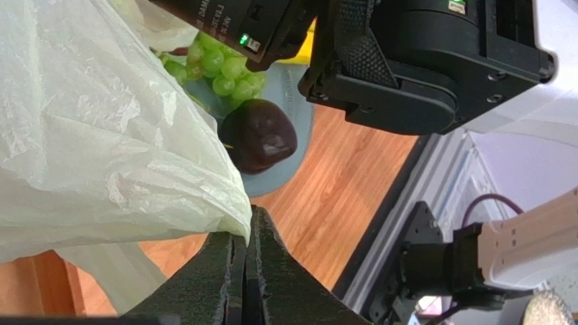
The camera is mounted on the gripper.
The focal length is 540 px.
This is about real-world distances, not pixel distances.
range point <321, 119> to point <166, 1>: 42.2 cm.
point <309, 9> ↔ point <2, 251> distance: 13.0 cm.
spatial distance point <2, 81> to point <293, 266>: 7.4 cm.
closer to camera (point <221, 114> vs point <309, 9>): Point <309, 9>.
